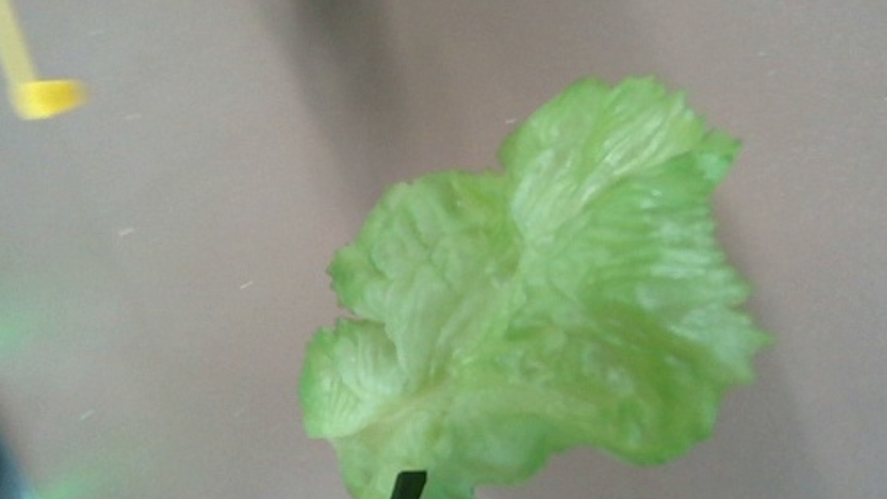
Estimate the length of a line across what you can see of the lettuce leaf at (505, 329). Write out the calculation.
True size ~ 10.5 cm
Endpoints: (305, 428), (716, 226)
Size in pixels = sqrt((716 - 305)**2 + (428 - 226)**2) = 458 px
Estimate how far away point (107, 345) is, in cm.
42.5
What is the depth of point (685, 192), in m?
0.137
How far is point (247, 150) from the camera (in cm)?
33.4
